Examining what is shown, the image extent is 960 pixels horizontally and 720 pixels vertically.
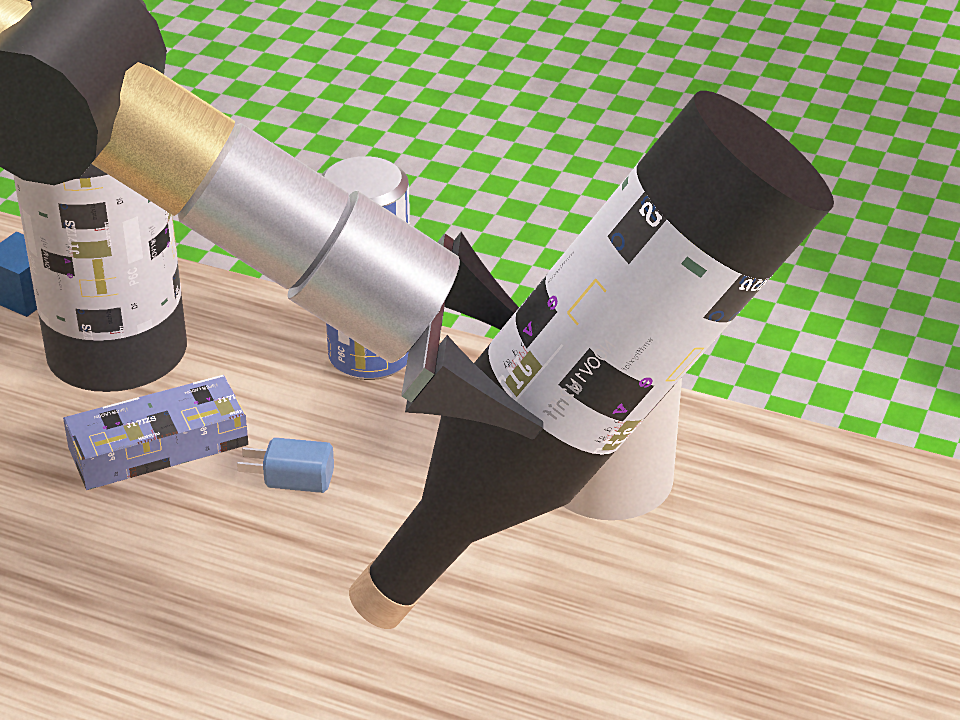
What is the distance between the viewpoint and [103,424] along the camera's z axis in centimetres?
111.9

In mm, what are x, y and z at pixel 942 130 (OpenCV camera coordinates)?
(713, -354, 2975)

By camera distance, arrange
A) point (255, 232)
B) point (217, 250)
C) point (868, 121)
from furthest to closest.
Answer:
point (868, 121) > point (217, 250) > point (255, 232)

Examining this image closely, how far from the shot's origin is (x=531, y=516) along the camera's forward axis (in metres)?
0.891

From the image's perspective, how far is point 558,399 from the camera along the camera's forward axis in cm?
84.5

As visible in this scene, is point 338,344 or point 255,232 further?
point 338,344

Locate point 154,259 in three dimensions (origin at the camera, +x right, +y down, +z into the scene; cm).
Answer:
(-19.3, -5.9, 114.2)

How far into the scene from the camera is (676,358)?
0.838m

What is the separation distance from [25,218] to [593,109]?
6.479ft

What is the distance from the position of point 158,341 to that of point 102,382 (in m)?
0.042

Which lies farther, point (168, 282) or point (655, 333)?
point (168, 282)

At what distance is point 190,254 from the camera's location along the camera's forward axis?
2.717 meters

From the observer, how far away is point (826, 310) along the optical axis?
2.615 metres

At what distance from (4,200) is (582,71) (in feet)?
3.077

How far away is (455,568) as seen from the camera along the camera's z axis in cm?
106.2

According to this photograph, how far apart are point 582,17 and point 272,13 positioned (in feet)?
1.719

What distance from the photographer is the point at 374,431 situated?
3.780ft

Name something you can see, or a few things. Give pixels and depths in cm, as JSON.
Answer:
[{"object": "box", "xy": [155, 431], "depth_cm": 111.4}]
